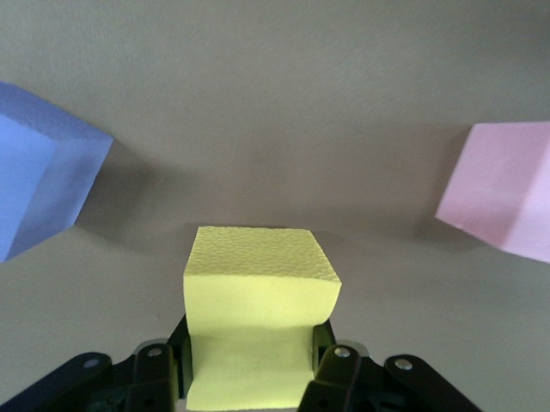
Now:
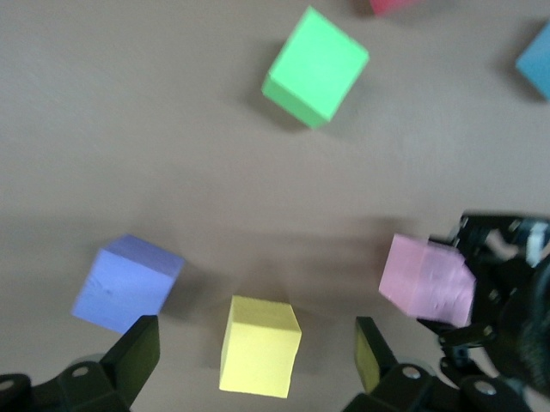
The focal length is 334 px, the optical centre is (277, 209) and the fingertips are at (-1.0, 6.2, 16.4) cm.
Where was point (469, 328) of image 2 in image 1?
out of view
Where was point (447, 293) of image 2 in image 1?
out of view
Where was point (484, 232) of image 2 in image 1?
out of view
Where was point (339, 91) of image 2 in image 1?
out of view
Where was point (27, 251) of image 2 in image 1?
out of view
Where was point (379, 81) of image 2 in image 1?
out of view
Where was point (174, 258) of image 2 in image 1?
[91, 130]
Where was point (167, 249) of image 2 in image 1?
[82, 117]
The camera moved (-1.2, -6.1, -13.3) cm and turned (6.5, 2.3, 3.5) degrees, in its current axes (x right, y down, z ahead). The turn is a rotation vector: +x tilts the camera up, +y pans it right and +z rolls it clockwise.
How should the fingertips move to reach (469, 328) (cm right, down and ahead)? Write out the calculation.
Match in image 1: out of view, so can't triangulate
Estimated depth ≈ 23.4 cm
Right of the camera ≈ 13.6 cm
Down from the camera ≈ 8.4 cm
From the fingertips = (right, down, depth) − fingertips = (13.6, 8.4, 23.4) − (-1.0, 6.2, 16.4) = (14.6, 2.2, 7.0) cm
Would the fingertips close on that exact spot? no
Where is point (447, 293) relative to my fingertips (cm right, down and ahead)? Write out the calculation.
Match in image 1: out of view, so can't triangulate
Estimated depth ≈ 29.3 cm
Right of the camera = (x − centre x) × depth ÷ focal length = (447 − 277) × 29.3 ÷ 334 = 14.9 cm
Down from the camera = (y − centre y) × depth ÷ focal length = (293 − 209) × 29.3 ÷ 334 = 7.4 cm
From the fingertips = (right, down, depth) − fingertips = (14.9, 7.4, 29.3) − (-1.0, 6.2, 16.4) = (15.9, 1.2, 12.9) cm
Would the fingertips close on that exact spot? no
